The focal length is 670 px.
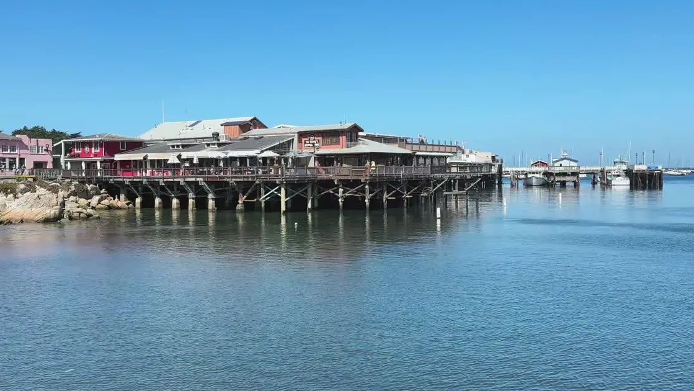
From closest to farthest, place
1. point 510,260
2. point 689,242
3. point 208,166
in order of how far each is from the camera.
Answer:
1. point 510,260
2. point 689,242
3. point 208,166

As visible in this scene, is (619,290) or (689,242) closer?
(619,290)

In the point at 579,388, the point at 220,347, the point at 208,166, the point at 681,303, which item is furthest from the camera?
the point at 208,166

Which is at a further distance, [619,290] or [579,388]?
[619,290]

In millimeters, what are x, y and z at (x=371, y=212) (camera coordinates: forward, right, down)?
(67162, 2428, 1711)

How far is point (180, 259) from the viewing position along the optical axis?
3956 cm

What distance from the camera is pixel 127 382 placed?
19655mm

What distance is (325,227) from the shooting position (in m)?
55.1

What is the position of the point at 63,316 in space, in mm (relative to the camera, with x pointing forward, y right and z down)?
(26373, -11182, 4783)

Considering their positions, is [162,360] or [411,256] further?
[411,256]

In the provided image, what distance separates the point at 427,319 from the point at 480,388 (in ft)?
22.5

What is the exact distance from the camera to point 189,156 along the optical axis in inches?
2879

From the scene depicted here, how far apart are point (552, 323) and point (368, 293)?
8.37 metres

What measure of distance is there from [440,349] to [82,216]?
51176 mm

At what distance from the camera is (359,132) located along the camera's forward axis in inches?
3029

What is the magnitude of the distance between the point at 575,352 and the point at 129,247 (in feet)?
103

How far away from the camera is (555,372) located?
20390 mm

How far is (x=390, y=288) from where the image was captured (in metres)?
31.4

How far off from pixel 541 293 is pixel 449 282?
4524 mm

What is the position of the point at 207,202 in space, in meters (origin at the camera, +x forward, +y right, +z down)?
(77.37, -16.16, 0.83)

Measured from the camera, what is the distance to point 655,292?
3054 cm

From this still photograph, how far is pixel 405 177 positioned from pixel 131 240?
30530 mm

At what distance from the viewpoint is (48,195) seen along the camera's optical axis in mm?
64483
